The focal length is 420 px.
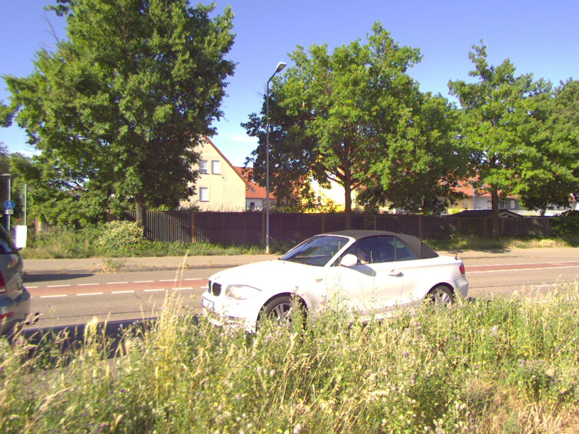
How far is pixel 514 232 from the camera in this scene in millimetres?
32769

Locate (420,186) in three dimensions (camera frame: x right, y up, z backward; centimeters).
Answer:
(817, 186, -2632)

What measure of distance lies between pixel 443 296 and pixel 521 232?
3065 centimetres

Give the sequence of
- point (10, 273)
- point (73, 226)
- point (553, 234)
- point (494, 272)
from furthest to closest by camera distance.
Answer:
point (553, 234)
point (73, 226)
point (494, 272)
point (10, 273)

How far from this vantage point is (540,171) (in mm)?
24971

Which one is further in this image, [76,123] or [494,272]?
[76,123]

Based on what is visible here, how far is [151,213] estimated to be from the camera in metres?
20.4

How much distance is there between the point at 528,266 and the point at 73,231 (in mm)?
19664

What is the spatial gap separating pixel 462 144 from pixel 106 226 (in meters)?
21.4

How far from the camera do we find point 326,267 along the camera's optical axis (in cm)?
554

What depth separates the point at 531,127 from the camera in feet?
86.6

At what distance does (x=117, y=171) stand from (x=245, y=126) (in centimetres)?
692

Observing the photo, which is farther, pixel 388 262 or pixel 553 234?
pixel 553 234

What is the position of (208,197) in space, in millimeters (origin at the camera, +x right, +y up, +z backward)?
(-8399, 1900, -42453)

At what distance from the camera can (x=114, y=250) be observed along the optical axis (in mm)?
17752

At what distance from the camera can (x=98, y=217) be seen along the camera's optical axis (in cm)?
1936

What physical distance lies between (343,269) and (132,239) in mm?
14653

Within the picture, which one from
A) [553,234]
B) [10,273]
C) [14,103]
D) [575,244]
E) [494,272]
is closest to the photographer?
[10,273]

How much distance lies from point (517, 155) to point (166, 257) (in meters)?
21.8

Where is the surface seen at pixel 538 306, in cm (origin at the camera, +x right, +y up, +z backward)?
(313, -109, -534)

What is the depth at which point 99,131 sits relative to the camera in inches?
552

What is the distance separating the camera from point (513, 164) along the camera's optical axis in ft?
86.9

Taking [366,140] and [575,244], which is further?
[575,244]
